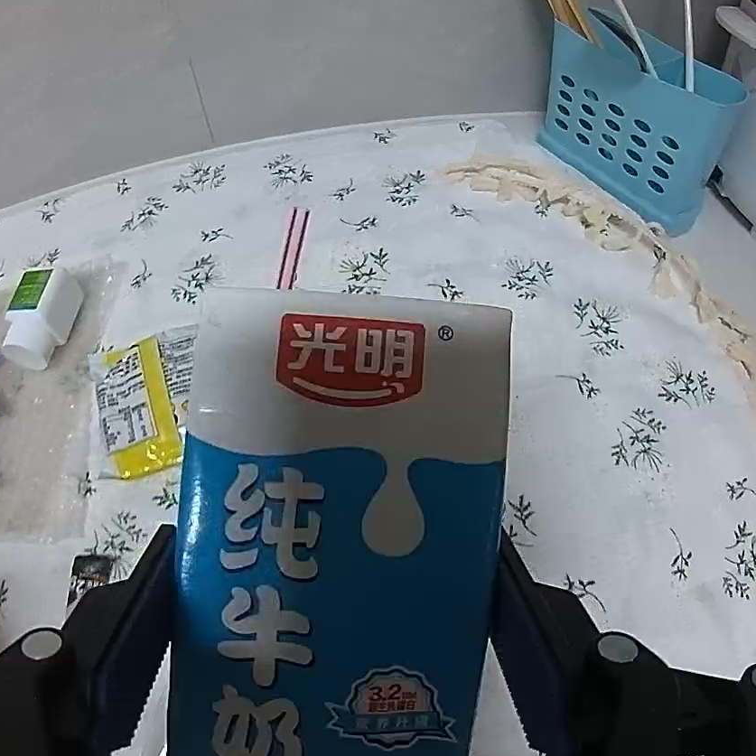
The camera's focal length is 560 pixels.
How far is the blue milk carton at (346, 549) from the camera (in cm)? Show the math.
True span ≈ 6.1 cm
Edges: (177, 536), (496, 561)
Apparent span = √((496 - 177)² + (561 - 536)²) = 320 px
Depth = focal length × true span / apparent span = 560 × 6.1 / 320 = 10.7 cm
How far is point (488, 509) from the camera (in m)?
0.099
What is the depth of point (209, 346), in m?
0.108
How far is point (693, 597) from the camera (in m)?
0.250
